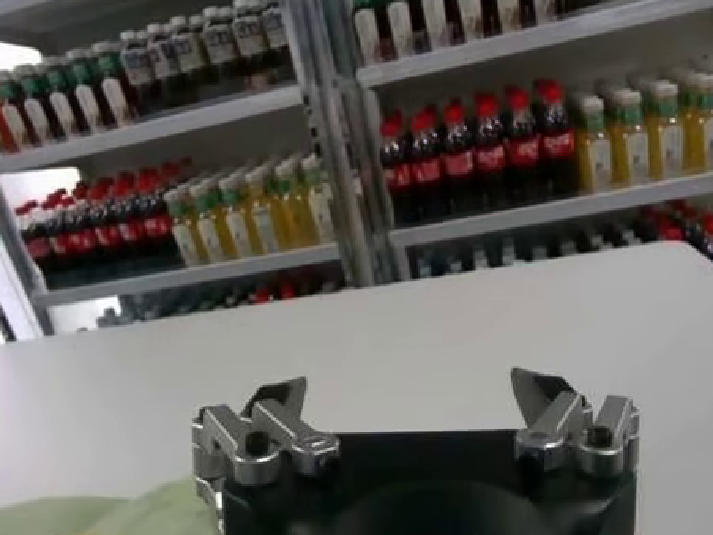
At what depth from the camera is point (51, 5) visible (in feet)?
4.265

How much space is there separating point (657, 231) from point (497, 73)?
555mm

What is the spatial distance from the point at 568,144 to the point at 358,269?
0.512 m

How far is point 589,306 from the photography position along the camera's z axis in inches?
18.94

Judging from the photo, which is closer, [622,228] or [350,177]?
[350,177]

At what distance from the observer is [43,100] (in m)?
1.328

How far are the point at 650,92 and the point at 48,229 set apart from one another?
145.0cm

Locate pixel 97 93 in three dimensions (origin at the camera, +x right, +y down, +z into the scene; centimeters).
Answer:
(-61.1, -41.0, 128.9)

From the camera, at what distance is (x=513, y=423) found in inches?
14.00

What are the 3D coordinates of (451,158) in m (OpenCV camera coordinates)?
(0.208, -0.235, 1.122)

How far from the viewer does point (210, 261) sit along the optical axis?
1.318m

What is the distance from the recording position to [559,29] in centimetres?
98.6

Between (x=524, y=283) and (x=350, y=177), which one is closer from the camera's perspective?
(x=524, y=283)

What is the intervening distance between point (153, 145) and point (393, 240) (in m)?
0.827

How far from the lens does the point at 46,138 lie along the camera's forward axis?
134.8 centimetres

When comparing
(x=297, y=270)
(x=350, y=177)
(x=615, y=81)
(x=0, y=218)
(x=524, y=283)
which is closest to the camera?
(x=524, y=283)

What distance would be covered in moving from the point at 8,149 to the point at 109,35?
1.444ft

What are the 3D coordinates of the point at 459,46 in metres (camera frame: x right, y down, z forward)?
(0.211, -0.446, 1.046)

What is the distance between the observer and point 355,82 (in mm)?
1121

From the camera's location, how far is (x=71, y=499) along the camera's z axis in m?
0.399

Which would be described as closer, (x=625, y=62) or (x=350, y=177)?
(x=350, y=177)

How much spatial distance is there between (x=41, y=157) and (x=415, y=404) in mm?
1309

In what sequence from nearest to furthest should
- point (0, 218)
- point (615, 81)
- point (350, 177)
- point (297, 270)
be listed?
1. point (350, 177)
2. point (615, 81)
3. point (297, 270)
4. point (0, 218)
